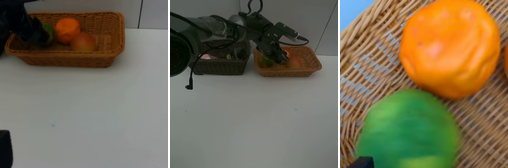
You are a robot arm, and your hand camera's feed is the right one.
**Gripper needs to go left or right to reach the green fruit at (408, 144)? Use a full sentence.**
The green fruit at (408, 144) lies to the gripper's left.

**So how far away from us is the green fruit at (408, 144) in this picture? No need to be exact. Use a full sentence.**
The image puts the green fruit at (408, 144) at a depth of 0.13 m.

